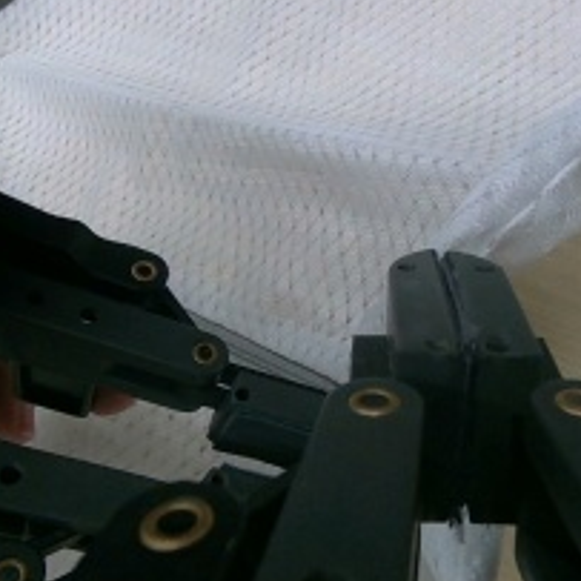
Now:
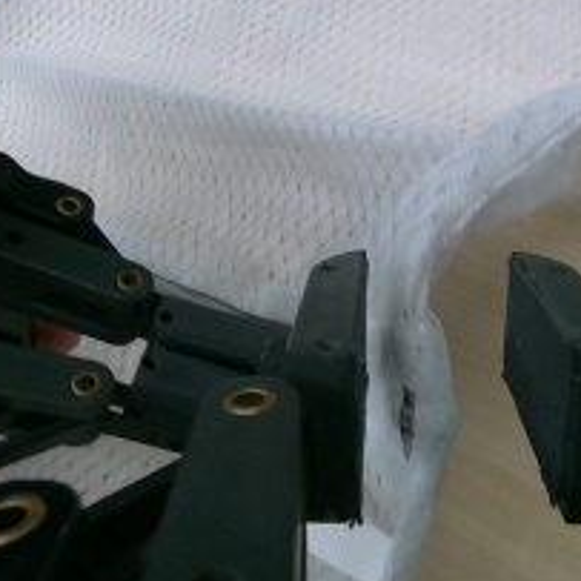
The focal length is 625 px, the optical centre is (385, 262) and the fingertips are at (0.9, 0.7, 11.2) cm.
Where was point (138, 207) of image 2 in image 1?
[156, 229]
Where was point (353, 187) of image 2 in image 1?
[380, 210]
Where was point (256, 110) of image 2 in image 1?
[275, 130]
